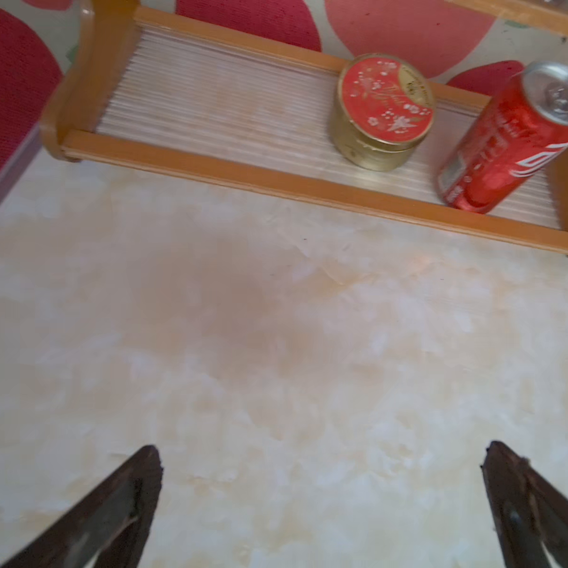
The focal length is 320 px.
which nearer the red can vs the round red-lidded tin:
the red can
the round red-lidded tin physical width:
0.096 metres
